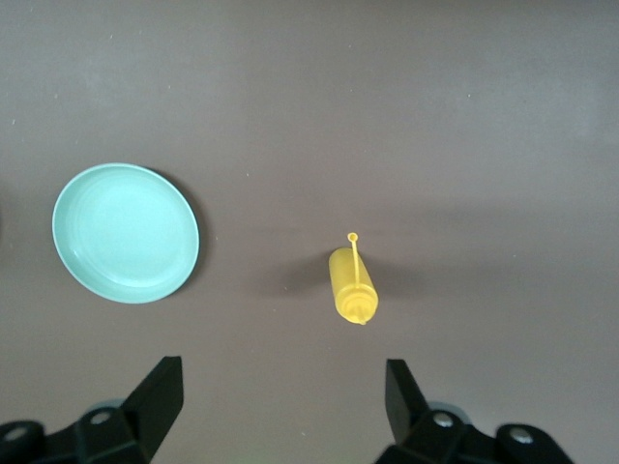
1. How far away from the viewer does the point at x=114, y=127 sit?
Approx. 19.6 inches
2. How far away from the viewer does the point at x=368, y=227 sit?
Approx. 21.3 inches
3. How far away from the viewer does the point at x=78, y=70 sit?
Approx. 18.9 inches
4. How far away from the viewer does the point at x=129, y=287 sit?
Approx. 21.5 inches
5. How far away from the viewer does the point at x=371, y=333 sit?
Approx. 23.1 inches
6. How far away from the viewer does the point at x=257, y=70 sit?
Approx. 19.0 inches
